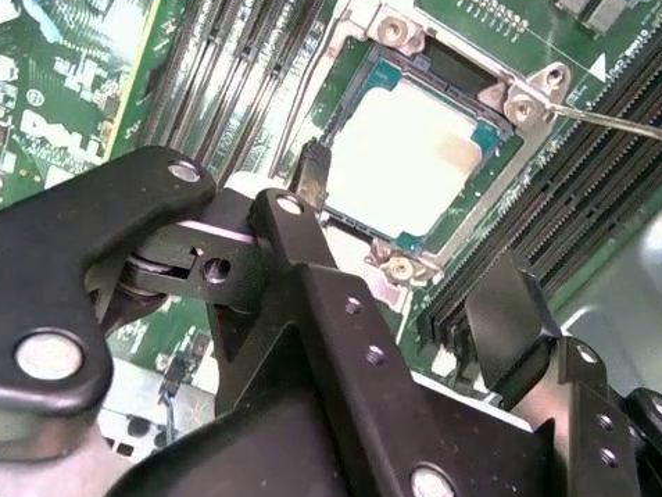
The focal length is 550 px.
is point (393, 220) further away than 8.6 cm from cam Yes
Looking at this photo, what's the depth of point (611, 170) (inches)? 7 in
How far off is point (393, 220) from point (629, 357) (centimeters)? 9 cm
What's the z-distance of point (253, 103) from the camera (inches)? 7 in
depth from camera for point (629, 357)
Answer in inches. 7 in
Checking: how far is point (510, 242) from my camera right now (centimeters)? 20 cm
